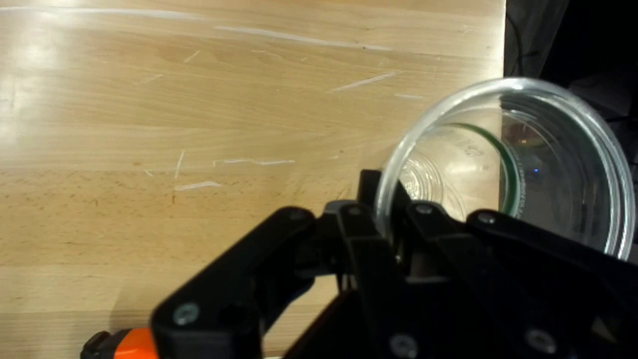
the point at (150, 302) depth estimate (m)	0.340
range to the point at (122, 103) (m)	0.333
the point at (237, 159) range from camera (m)	0.349
lens-to-point at (75, 290) distance (m)	0.330
the point at (372, 157) / the point at (75, 290) distance (m)	0.303
the point at (122, 103) → the point at (150, 302) length (m)	0.186
